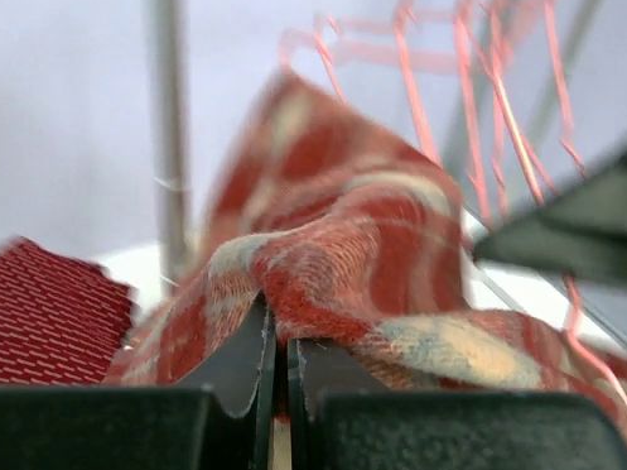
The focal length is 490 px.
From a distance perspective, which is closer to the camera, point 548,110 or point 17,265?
point 17,265

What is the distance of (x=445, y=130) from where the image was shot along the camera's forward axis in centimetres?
98.6

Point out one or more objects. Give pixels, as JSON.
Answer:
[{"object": "plaid skirt", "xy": [353, 249]}]

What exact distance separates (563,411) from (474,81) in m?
0.991

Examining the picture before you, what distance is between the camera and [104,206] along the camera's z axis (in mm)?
729

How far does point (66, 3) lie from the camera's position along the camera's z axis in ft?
1.776

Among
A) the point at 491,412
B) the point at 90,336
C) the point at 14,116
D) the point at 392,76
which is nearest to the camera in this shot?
the point at 491,412

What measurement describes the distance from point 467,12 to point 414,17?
4.21 inches

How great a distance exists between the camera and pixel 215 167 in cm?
77.8

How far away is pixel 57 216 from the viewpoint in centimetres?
70.2

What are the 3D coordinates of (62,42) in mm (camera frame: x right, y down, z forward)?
(-295, -226, 563)

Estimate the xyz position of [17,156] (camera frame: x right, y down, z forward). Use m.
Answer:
(-0.385, -0.102, 0.620)

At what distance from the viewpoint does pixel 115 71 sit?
0.613m

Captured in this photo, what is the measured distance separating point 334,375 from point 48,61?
0.625 m

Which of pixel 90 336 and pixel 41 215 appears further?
pixel 41 215

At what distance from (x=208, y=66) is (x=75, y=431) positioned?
69.1 centimetres

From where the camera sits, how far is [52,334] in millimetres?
472

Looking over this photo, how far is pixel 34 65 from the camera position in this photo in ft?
1.849
